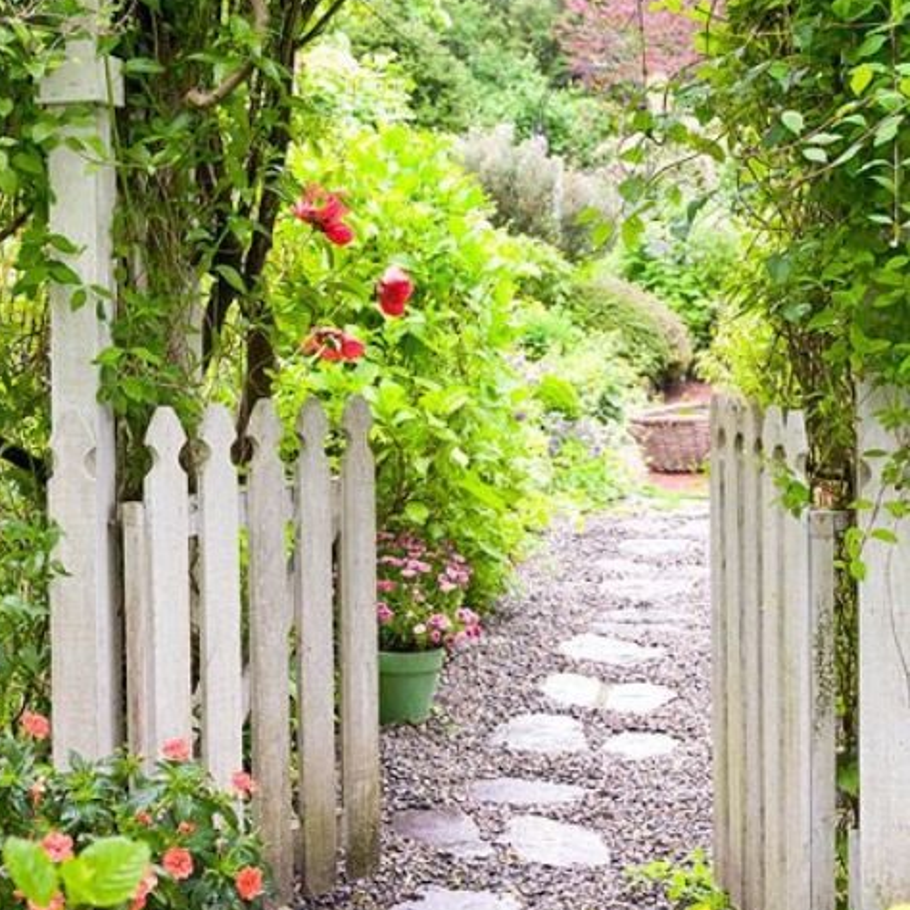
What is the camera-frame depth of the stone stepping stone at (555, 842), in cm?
368.8
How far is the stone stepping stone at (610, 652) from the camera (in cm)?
533.0
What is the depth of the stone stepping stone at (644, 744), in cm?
437.1
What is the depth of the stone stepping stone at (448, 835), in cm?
376.6
